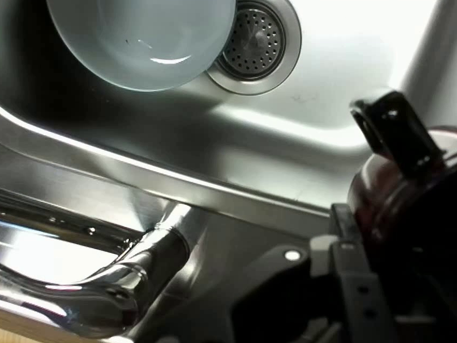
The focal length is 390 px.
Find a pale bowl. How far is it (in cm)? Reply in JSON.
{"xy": [148, 43], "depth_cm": 43.0}
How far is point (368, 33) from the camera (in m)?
0.418
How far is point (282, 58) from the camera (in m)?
0.435
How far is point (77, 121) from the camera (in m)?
0.409
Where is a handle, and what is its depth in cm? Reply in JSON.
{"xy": [398, 131], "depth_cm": 13.5}
